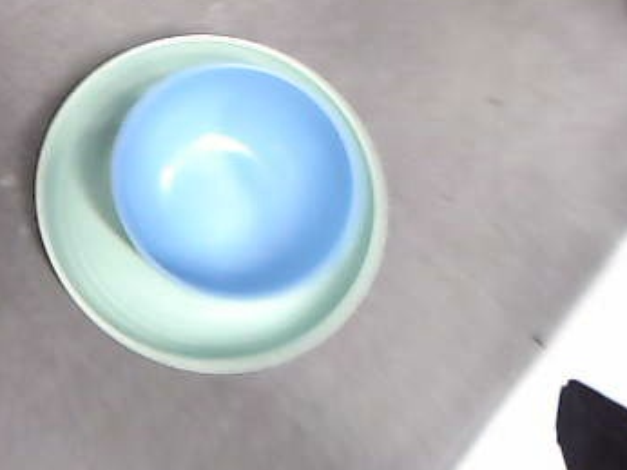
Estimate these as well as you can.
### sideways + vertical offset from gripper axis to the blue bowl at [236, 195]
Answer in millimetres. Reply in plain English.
Aligning the claw with the blue bowl at [236, 195] in the gripper frame takes 13 mm left and 95 mm down.

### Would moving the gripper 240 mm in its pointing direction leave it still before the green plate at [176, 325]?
Yes.

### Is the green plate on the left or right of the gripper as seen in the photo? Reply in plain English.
Should be left.

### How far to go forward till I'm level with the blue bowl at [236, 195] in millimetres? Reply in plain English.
Approx. 364 mm.

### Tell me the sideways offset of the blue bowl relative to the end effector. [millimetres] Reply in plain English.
Roughly 13 mm left for the blue bowl.

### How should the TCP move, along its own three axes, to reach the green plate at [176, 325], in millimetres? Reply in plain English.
It's 46 mm left, 152 mm down and 306 mm forward.

